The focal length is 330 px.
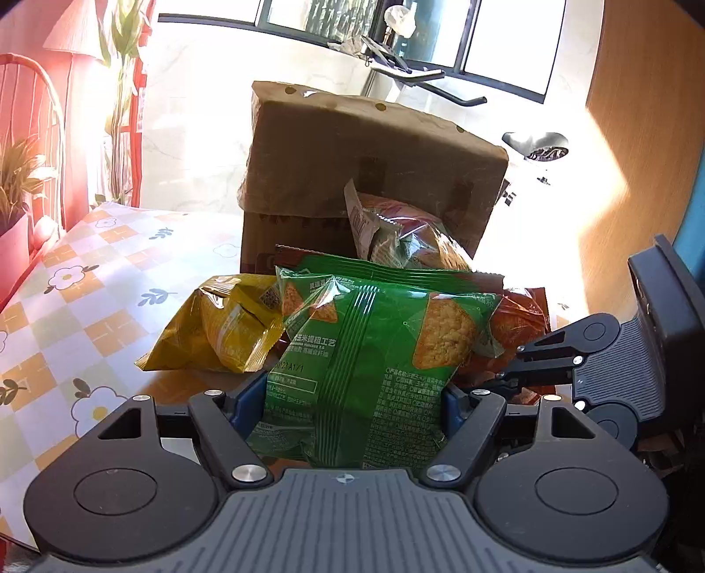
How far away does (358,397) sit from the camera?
0.382 ft

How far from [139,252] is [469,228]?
0.438 metres

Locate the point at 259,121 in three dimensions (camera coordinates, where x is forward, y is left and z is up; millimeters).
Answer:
(272, 81, 166)

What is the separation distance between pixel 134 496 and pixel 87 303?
0.347m

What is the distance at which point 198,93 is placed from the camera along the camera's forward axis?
3.261 ft

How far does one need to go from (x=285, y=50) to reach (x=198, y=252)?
122.6 cm

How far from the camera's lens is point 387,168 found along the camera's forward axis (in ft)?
1.039

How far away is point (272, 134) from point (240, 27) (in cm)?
128.3

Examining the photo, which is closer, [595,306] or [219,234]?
[219,234]

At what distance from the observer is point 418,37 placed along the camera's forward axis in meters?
1.411

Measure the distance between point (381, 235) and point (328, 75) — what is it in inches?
59.45

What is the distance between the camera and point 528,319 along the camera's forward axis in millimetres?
284

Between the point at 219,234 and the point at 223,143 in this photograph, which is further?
the point at 223,143

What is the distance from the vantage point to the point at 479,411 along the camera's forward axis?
0.279ft

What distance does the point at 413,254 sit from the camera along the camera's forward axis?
213mm

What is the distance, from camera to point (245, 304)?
9.22 inches

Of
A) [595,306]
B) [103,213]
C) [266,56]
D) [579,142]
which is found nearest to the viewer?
[103,213]

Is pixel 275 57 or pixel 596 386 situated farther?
pixel 275 57

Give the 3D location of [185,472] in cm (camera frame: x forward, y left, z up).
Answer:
(5.6, 3.3, -3.6)

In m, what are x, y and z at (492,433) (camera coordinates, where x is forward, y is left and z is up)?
(0.074, -0.038, -0.035)

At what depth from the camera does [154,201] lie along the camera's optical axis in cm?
111.8

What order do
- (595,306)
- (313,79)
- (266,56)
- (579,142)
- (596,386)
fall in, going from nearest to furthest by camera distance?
(596,386) → (579,142) → (595,306) → (266,56) → (313,79)

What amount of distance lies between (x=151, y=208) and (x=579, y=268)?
1.430 metres
